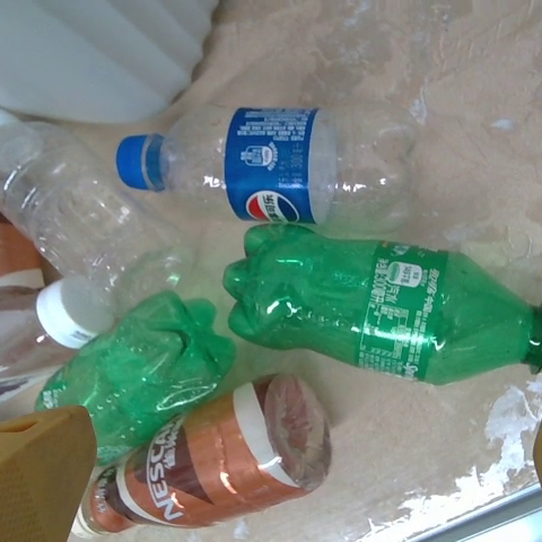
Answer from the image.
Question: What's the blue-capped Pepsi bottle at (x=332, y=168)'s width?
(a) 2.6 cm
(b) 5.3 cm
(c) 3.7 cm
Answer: b

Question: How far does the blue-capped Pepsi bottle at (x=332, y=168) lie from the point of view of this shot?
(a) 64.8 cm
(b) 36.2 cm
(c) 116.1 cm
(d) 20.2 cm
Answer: d

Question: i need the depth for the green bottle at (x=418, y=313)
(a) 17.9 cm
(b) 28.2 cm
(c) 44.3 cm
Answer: a

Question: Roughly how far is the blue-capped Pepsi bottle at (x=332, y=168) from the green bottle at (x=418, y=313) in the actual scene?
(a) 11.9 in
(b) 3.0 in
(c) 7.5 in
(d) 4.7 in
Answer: b

